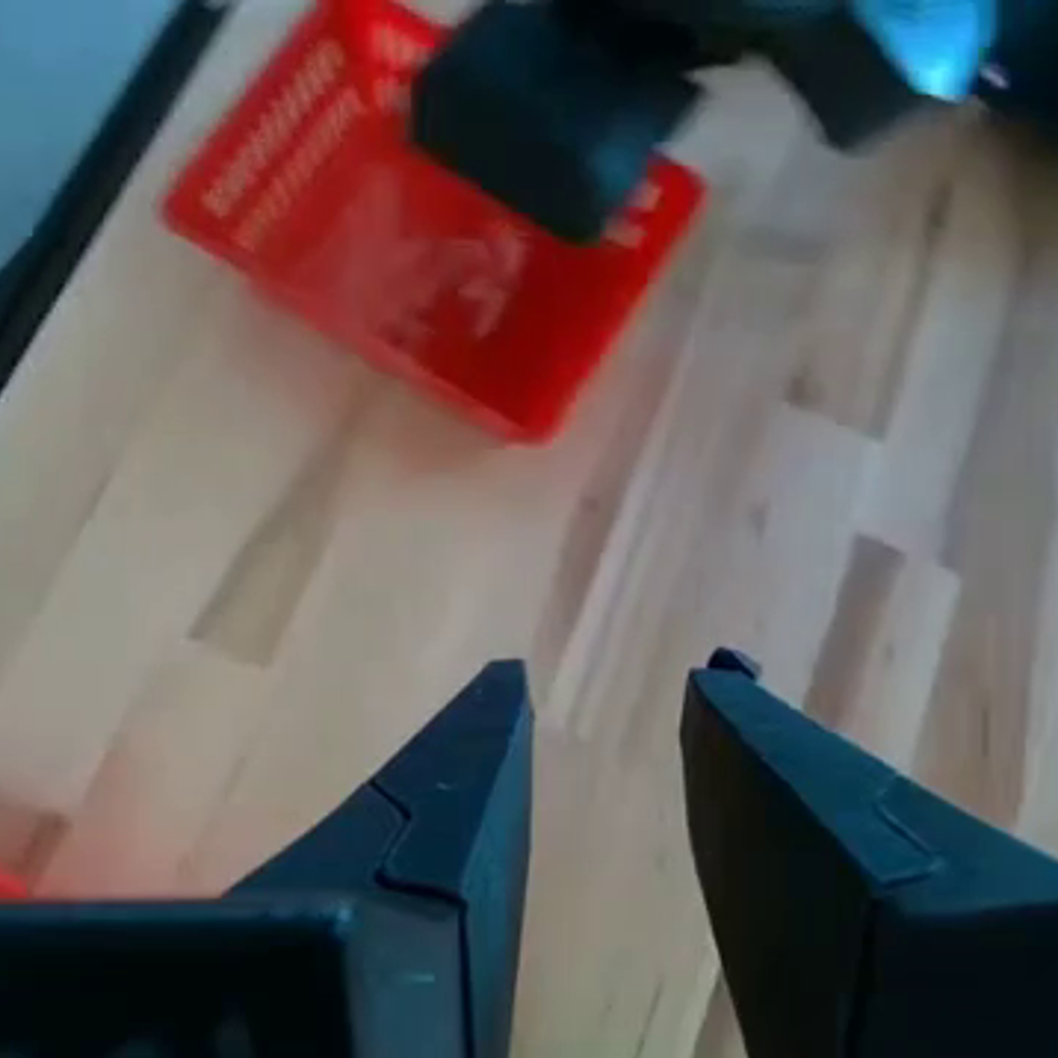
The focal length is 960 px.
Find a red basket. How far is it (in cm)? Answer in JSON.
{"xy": [477, 305], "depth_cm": 37.3}
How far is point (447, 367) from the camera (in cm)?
36.4
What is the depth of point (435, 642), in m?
0.34
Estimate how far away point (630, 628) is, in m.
0.35
